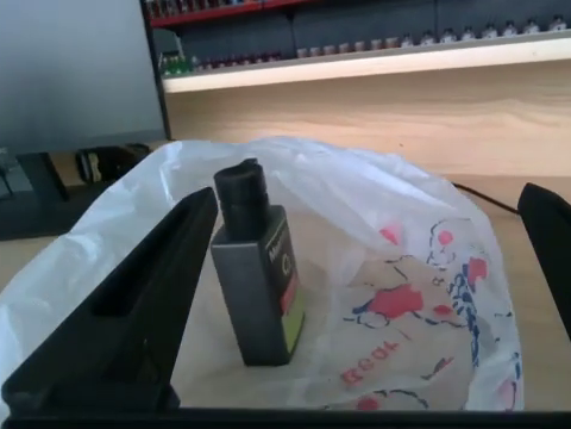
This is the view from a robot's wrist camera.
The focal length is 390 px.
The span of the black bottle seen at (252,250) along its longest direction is six inches.
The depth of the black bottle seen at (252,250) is nine inches.
